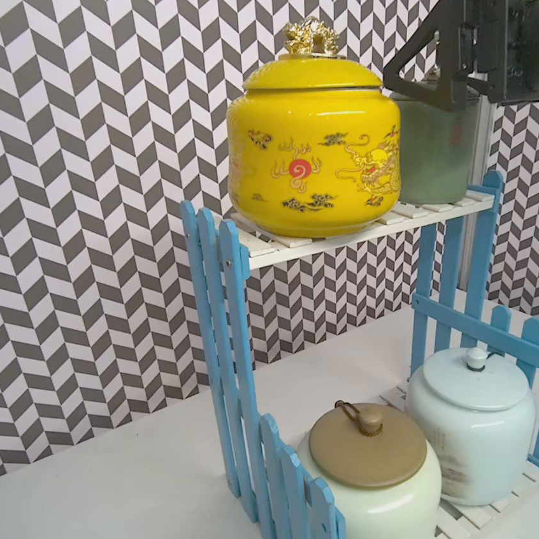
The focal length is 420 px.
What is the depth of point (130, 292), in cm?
55.4
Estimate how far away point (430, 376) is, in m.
0.414
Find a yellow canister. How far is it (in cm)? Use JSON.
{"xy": [311, 121], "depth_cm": 26.3}
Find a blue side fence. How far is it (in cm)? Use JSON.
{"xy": [306, 524], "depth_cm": 30.4}
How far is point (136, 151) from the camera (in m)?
0.512
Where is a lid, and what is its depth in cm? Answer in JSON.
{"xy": [366, 442], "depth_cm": 35.8}
